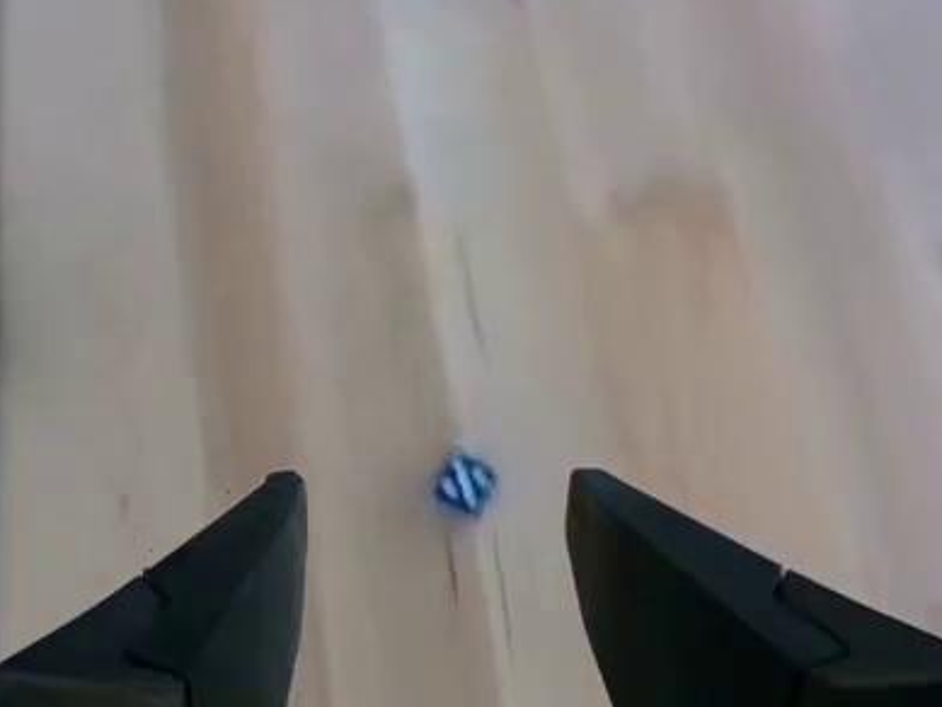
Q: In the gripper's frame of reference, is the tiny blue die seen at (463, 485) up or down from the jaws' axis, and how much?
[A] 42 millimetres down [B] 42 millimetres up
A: A
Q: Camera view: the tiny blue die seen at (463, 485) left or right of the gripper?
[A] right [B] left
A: A
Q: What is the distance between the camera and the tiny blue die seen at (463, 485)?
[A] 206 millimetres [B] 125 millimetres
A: A
